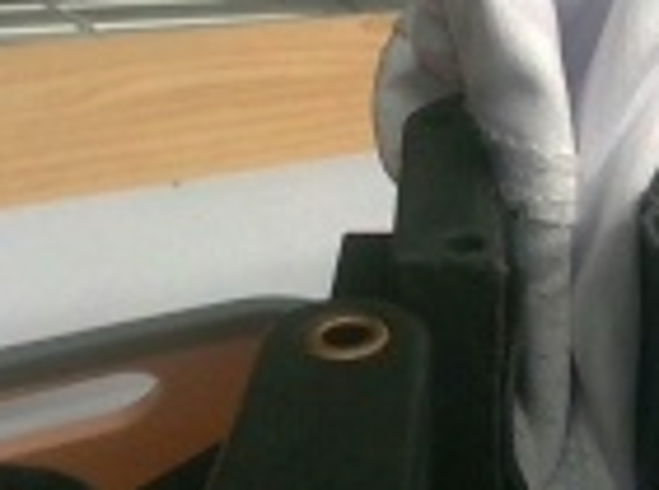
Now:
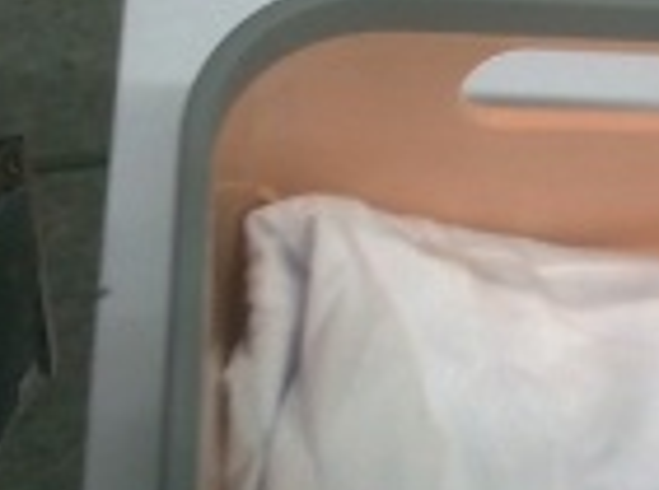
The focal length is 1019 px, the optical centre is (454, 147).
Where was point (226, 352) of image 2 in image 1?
out of view
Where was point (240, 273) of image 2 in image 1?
out of view
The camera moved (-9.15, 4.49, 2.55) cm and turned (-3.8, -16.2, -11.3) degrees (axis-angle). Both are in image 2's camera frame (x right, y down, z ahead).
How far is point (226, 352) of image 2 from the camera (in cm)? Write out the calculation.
In image 1: out of view, so can't triangulate
Estimated depth ~ 20.3 cm
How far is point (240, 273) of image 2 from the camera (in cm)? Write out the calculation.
In image 1: out of view, so can't triangulate
Estimated depth ~ 20.8 cm
